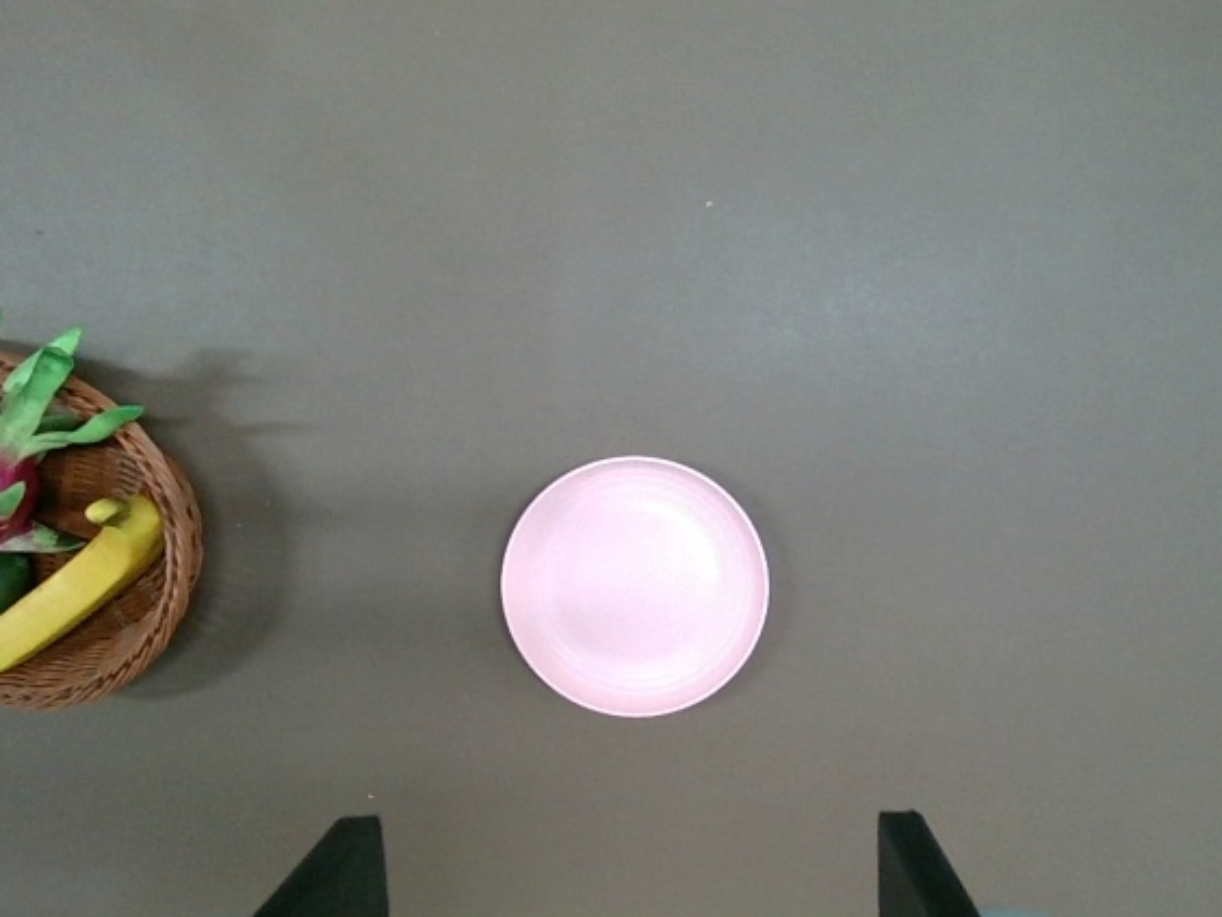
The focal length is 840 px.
The side of the image the yellow banana near column 126, row 543 must move toward to reach the pink plate near column 635, row 575 is the right.
If the pink plate near column 635, row 575 were picked up and set down at the oval basket near column 102, row 655, it would have traveled across the image to the left.
